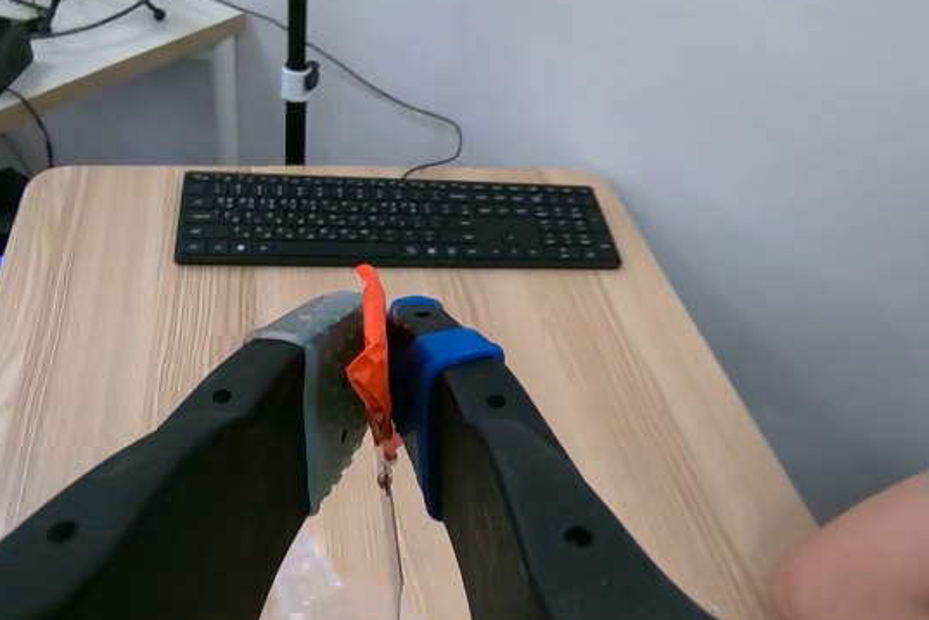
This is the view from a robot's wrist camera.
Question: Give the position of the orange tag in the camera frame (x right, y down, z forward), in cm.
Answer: (-1.3, 1.1, 11.1)

